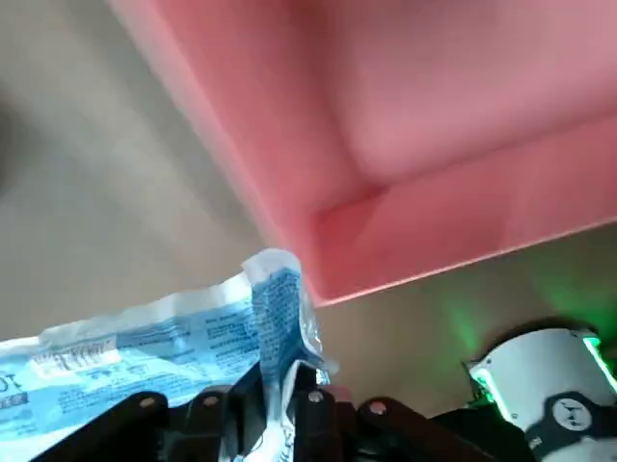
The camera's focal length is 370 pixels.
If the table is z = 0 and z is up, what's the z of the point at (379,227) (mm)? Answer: 47
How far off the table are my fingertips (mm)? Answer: 199
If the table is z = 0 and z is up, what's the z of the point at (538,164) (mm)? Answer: 34
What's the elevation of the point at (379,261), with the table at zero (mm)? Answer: 81
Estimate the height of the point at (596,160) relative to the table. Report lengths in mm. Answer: 48
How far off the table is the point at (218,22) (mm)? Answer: 19
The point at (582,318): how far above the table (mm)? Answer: 0
